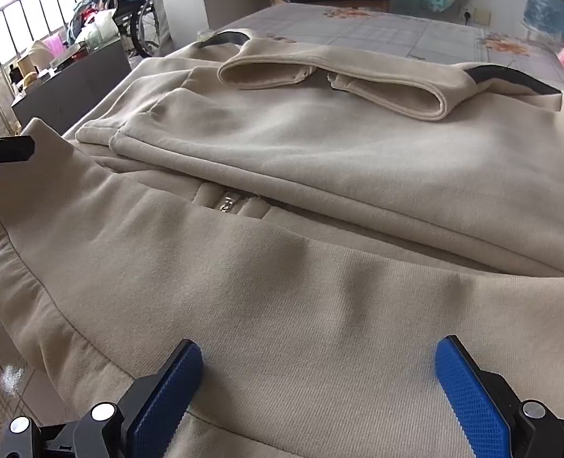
**Question:** Is the spot at (89, 142) nearer to the camera than the large beige jacket @ (365, 176), or the other way round?
**Answer:** large beige jacket @ (365, 176)

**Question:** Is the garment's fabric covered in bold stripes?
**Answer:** No, the garment's fabric is plain, without bold stripes.

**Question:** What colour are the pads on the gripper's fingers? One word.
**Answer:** Blue

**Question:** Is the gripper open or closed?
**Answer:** Open

